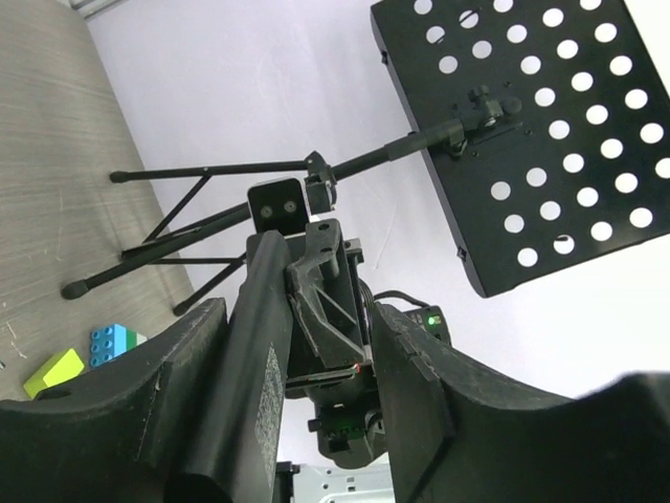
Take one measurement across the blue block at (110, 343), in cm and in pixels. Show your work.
Real size ≈ 4.0 cm
Endpoints: (90, 350), (126, 339)
Size in pixels = √((126 - 90)² + (350 - 339)²) = 38 px
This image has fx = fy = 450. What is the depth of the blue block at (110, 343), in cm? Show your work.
Depth = focal length × real size / size in pixels = 450 × 4.0 / 38 = 47.4 cm
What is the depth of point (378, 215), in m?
0.771
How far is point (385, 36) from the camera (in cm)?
58.7
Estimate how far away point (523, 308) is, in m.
0.759
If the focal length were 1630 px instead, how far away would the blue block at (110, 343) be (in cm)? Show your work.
Depth = focal length × real size / size in pixels = 1630 × 4.0 / 38 = 171.6 cm
